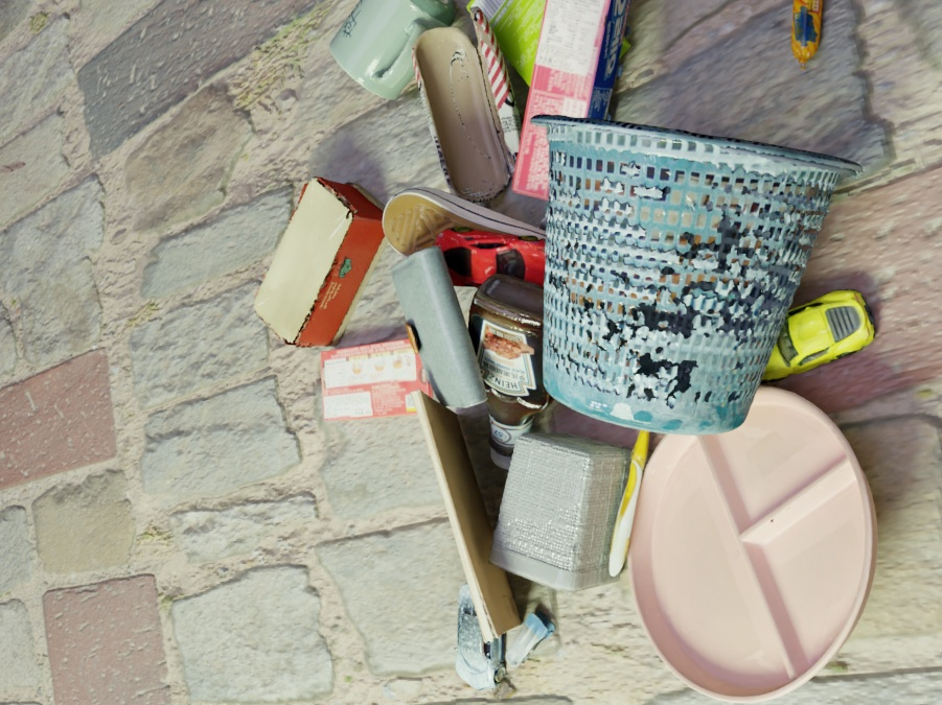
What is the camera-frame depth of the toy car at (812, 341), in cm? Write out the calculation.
Edge pixels: (763, 374), (875, 330)
Actual size across the line of sight ≈ 9.0 cm
Size in the image = √((875 - 763)² + (374 - 330)²) = 120 px
Focal length ≈ 960 px
Depth = focal length · actual size / size in the image = 960 · 9.0 / 120 = 72.0 cm
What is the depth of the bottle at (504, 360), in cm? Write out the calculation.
Edge pixels: (493, 274), (508, 468)
Actual size across the line of sight ≈ 16.5 cm
Size in the image = √((508 - 493)² + (468 - 274)²) = 195 px
Depth = focal length · actual size / size in the image = 960 · 16.5 / 195 = 81.2 cm
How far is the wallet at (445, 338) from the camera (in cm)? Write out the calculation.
Edge pixels: (412, 253), (466, 409)
Actual size across the line of sight ≈ 13.7 cm
Size in the image = √((466 - 412)² + (409 - 253)²) = 165 px
Depth = focal length · actual size / size in the image = 960 · 13.7 / 165 = 79.7 cm
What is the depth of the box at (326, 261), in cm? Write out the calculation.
Edge pixels: (353, 183), (285, 343)
Actual size across the line of sight ≈ 18.1 cm
Size in the image = √((353 - 285)² + (343 - 183)²) = 174 px
Depth = focal length · actual size / size in the image = 960 · 18.1 / 174 = 99.9 cm
